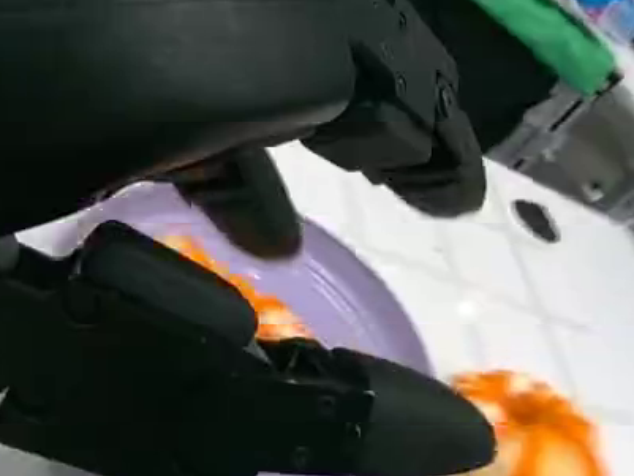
[INFO] the orange bread @ (541, 453) depth from viewpoint: 31 cm
[INFO] the surface at (617, 402) distance from lens: 47 cm
[INFO] range the orange bread @ (541, 453) to the surface at (576, 73): 75 cm
[INFO] shallower of the surface at (328, 211) and the surface at (558, 288): The surface at (328, 211)
[INFO] the surface at (462, 378) vs the surface at (576, 73) nearer camera: The surface at (462, 378)
